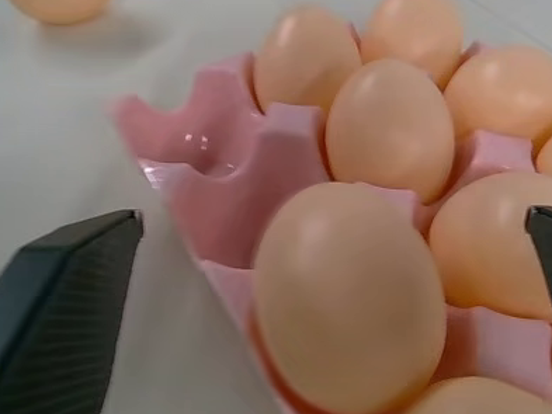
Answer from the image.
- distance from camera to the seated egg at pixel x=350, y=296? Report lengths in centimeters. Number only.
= 11.4
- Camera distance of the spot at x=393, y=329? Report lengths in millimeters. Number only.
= 114
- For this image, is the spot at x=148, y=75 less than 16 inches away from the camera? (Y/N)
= Y
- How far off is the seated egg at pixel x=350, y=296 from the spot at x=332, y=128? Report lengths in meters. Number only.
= 0.074
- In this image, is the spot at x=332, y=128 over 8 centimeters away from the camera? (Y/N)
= Y
